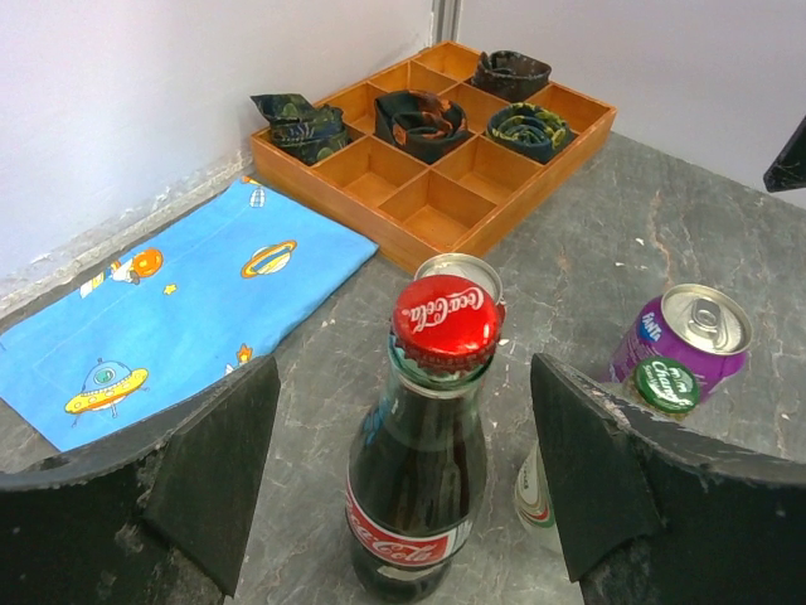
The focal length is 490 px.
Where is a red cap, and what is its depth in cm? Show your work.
Location: (446, 322)
Edges: (392, 322), (499, 322)
Size in the image = 499 − 392 = 107 px
Real size ≈ 2.6 cm
Depth = focal length × real size / size in the image = 490 × 2.6 / 107 = 11.9 cm
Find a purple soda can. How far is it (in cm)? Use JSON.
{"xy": [693, 324], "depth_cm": 29.2}
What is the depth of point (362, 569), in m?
0.27
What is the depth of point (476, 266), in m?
0.31
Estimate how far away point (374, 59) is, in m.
0.65
